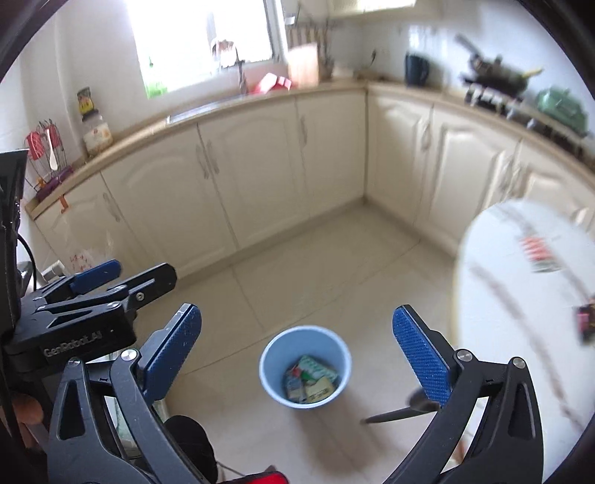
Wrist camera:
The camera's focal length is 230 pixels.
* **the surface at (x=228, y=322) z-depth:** 952 mm
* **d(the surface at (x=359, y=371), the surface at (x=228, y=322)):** 588 mm
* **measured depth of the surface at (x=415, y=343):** 82 mm
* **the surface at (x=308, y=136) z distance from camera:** 1002 mm
